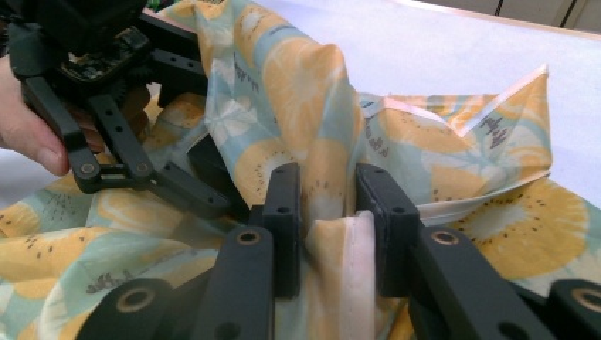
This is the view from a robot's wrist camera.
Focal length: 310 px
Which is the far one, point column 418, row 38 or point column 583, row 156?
Point column 418, row 38 is the more distant one.
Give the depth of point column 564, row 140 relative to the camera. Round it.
It's 0.22 m away.
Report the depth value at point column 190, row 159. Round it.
The camera is 0.18 m from point column 190, row 159.
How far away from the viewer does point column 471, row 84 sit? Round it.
Around 0.27 m.
